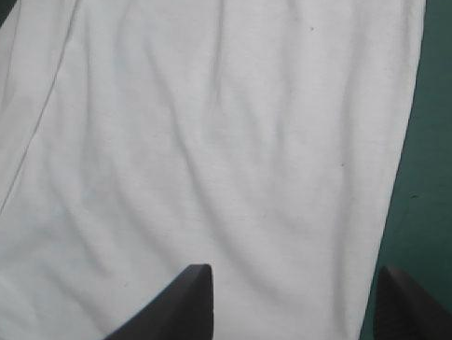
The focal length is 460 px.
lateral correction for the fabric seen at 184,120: left
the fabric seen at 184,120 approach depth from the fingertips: 25.6 centimetres
